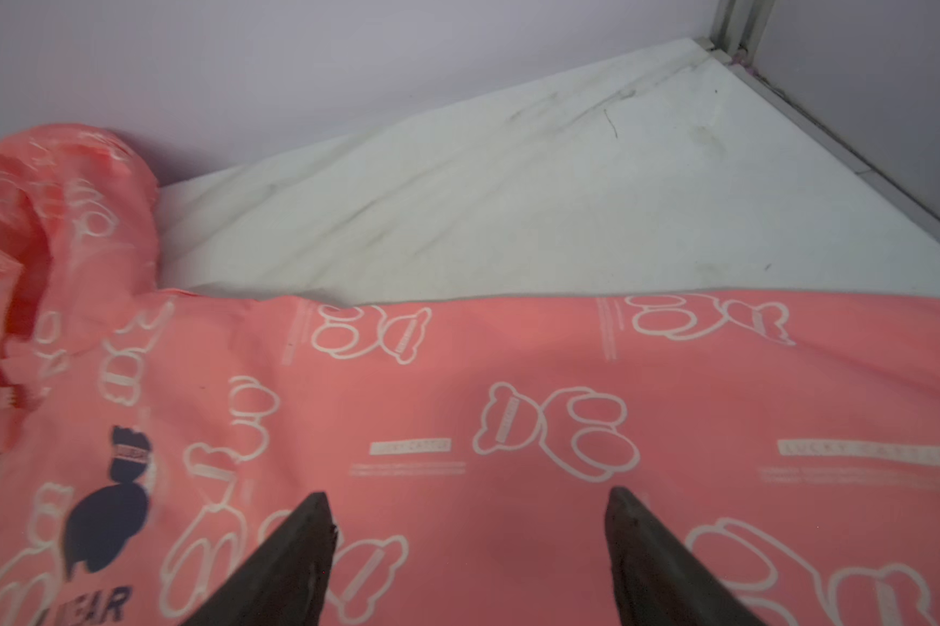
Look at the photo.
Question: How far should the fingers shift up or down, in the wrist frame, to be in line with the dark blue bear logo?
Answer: 7.6 centimeters down

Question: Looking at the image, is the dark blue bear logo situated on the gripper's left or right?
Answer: Left

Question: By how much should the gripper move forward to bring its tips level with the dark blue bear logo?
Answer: 5.2 centimeters

